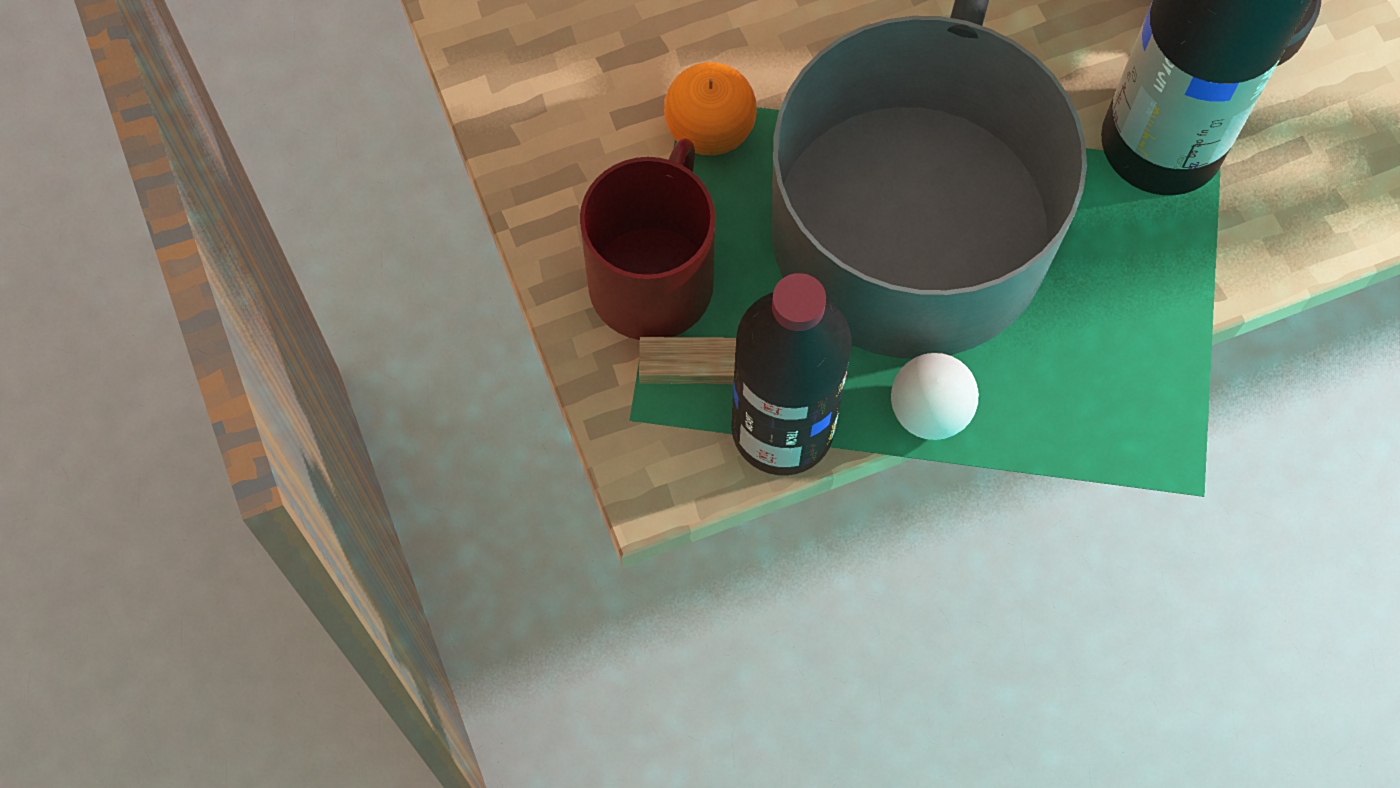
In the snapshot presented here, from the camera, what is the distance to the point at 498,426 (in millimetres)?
2124

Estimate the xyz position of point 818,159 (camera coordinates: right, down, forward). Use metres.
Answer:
(0.083, -0.164, 1.349)

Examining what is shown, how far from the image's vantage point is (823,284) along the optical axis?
4.082 ft

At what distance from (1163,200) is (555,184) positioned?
16.72 inches

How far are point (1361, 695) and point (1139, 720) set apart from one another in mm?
237

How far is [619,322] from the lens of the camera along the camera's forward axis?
1287mm

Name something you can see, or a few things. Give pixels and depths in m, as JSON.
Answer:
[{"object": "ball", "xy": [934, 396], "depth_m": 1.232}, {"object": "pot", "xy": [925, 180], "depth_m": 1.344}]

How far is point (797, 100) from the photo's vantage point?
4.152ft

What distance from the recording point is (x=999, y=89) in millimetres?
1306

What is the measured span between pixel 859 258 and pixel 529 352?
88.7 cm

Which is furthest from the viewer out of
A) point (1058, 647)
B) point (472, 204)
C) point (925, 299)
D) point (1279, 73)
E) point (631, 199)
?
point (472, 204)

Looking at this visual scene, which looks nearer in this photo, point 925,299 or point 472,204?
point 925,299

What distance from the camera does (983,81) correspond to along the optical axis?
51.54 inches

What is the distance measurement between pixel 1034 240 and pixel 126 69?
62.6 cm

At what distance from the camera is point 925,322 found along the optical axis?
1.237 meters

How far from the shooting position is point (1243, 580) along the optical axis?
2.065 metres

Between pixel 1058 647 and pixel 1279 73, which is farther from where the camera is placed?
pixel 1058 647

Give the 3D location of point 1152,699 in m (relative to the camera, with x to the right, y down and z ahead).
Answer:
(0.475, 0.321, 2.019)
